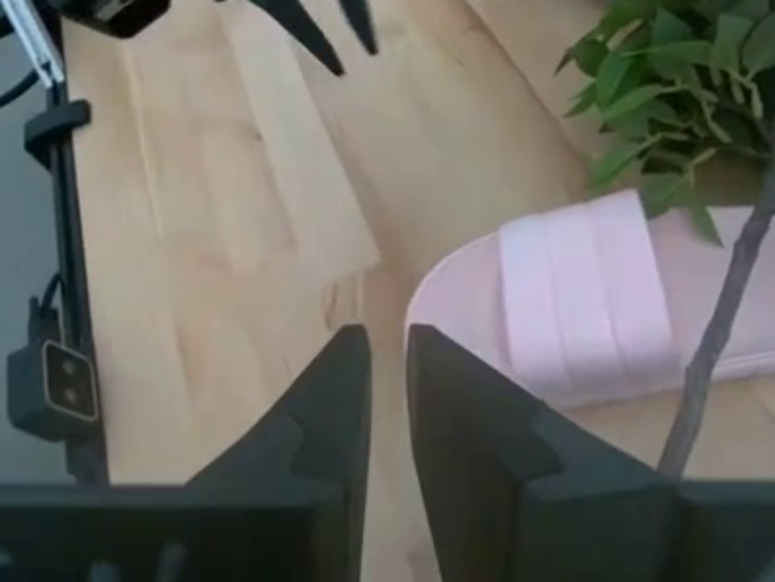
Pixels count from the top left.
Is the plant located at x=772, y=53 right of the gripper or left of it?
right

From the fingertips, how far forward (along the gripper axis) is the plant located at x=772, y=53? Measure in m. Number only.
0.168

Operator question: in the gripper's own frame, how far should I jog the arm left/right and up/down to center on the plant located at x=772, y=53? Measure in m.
right: 0.167, up: 0.036

